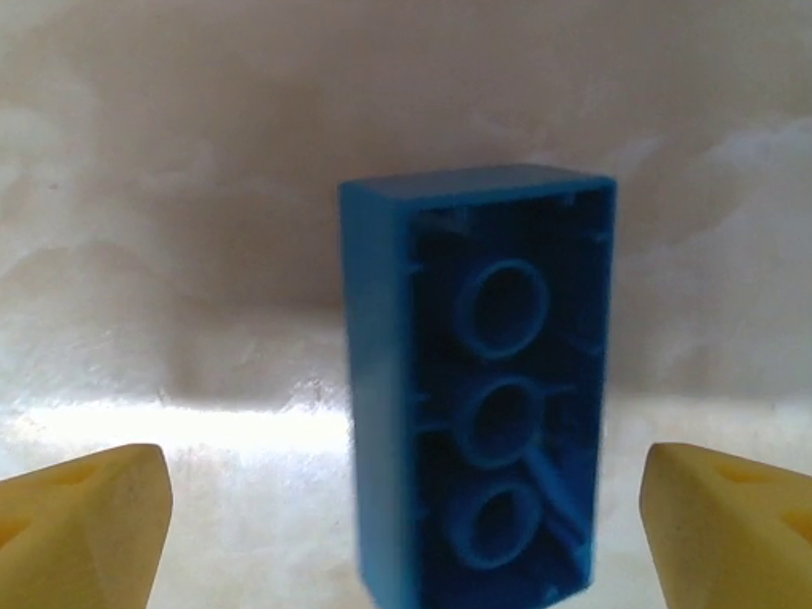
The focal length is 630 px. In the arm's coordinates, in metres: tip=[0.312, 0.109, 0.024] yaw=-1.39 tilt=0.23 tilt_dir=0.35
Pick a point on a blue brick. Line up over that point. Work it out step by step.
Blue brick: pixel (480, 399)
Spot straight below the gripper: (406, 475)
Gap right in the image ≈ 0.011 m
Gap up in the image ≈ 0.014 m
Image right, in the arm's axes = (cos(yaw), sin(yaw)) = (cos(-1.39), sin(-1.39)) = (0.180, -0.984)
Image up, in the arm's axes = (-sin(yaw), cos(yaw)) = (0.984, 0.180)
Move = gap right × image right + gap up × image up = 0.011 × (0.180, -0.984) + 0.014 × (0.984, 0.180) = (0.016, -0.008) m
New position = tip + move = (0.312, 0.109) + (0.016, -0.008) = (0.328, 0.101) m
Distance to move = √(0.016² + (-0.008)²) = 0.018 m
Lined up before moving (within 0.02 m)? 0.018 < 0.02, so yes
